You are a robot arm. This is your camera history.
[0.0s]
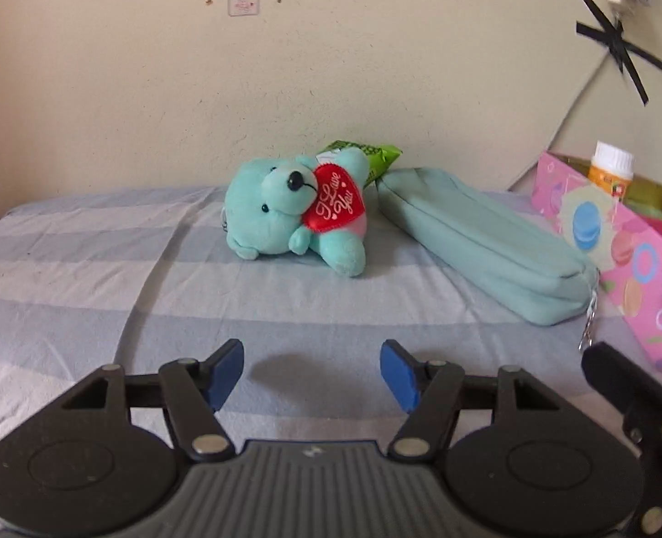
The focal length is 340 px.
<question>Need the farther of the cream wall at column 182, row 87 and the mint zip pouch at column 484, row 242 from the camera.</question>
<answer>The cream wall.</answer>
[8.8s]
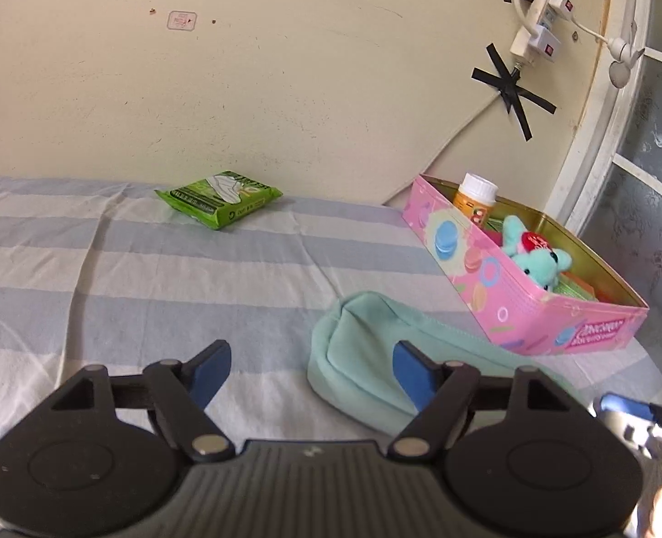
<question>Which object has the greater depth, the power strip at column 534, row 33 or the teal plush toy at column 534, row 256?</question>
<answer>The power strip.</answer>
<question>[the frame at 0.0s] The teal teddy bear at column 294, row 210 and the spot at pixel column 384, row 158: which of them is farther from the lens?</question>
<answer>The spot at pixel column 384, row 158.</answer>
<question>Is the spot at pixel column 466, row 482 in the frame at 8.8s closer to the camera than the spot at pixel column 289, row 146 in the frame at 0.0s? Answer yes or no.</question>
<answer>Yes.</answer>
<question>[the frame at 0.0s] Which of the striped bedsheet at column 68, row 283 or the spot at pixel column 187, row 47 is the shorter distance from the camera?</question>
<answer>The striped bedsheet at column 68, row 283.</answer>
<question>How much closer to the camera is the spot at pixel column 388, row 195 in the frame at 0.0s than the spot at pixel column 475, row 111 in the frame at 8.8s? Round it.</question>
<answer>19cm.</answer>
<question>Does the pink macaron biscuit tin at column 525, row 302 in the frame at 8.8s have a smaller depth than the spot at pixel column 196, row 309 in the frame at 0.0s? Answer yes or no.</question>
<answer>No.</answer>
